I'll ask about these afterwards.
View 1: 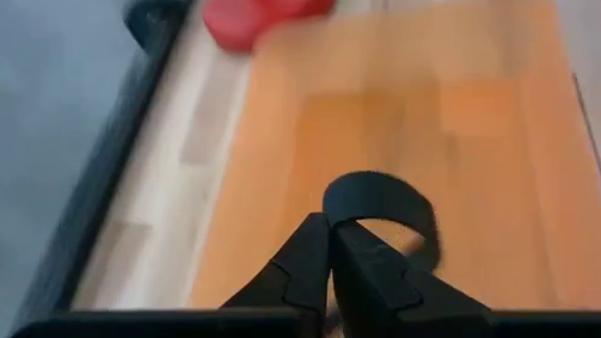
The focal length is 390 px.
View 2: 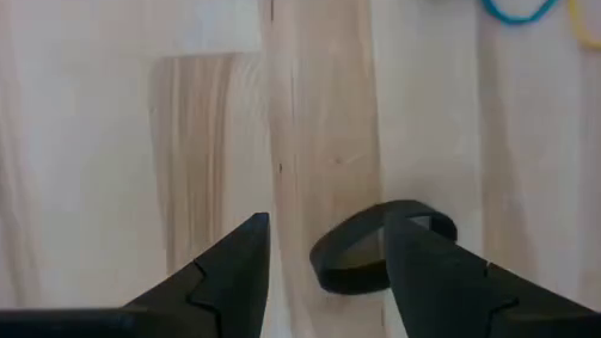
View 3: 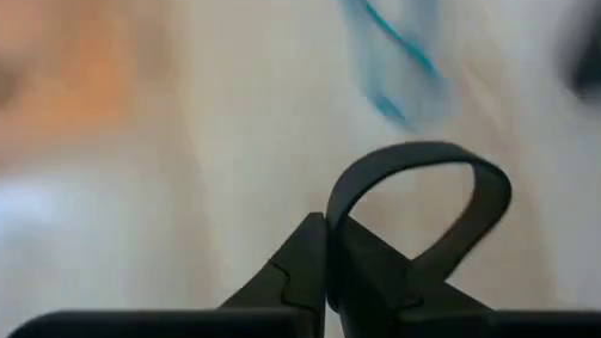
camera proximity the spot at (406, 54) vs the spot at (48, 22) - The spot at (406, 54).
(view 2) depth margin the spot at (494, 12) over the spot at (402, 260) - 58 mm.
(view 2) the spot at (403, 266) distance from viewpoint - 92 mm.
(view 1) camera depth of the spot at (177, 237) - 295 mm.
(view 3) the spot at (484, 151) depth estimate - 154 mm.
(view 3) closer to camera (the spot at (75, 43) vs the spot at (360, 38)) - The spot at (360, 38).
